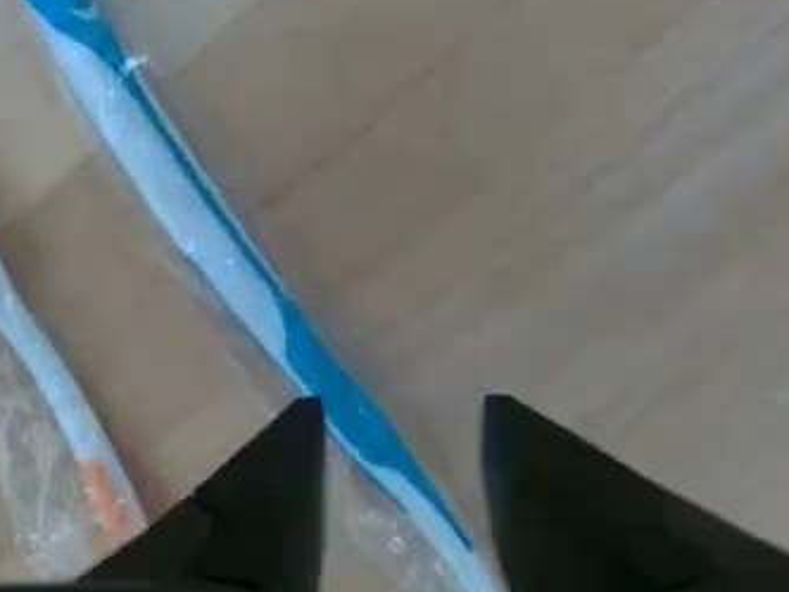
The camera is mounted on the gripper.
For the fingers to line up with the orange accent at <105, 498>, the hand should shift 5.4 centimetres left.
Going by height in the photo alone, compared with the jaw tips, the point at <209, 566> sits lower.
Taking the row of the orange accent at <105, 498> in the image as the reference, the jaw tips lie above it.
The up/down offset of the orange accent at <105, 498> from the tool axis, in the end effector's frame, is 3.5 centimetres down.
